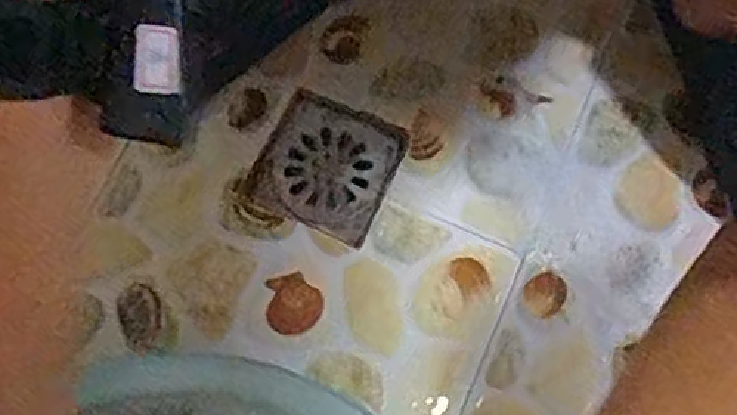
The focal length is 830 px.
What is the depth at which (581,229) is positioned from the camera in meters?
0.59

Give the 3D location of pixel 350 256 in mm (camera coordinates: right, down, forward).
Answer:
(-12, 34, 592)

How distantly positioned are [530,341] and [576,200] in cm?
11.0

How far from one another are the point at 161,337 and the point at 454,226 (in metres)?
0.22

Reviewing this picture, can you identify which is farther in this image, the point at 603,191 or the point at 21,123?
the point at 603,191

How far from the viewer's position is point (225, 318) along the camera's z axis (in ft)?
1.89

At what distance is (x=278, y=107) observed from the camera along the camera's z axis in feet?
2.08

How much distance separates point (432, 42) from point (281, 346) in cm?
26.3

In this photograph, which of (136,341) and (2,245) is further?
(136,341)

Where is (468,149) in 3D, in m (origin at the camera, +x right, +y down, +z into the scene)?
(0.075, -0.043, 0.616)

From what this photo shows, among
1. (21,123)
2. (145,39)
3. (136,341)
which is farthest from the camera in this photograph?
(136,341)

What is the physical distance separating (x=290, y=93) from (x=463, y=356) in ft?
0.78

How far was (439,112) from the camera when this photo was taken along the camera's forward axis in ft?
2.07

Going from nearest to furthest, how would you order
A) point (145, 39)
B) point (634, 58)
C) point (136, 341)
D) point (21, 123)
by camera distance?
point (145, 39)
point (21, 123)
point (136, 341)
point (634, 58)

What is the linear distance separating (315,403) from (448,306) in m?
0.15

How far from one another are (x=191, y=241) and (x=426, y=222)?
6.65 inches

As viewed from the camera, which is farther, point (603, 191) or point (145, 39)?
point (603, 191)

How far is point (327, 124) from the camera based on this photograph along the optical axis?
0.64 metres

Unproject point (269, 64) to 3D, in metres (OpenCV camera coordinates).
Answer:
(-0.076, -0.110, 0.637)

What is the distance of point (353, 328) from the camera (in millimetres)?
573

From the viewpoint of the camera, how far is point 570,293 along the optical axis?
58.0cm

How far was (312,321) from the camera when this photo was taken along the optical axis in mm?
575

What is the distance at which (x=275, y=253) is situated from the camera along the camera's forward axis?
1.946ft
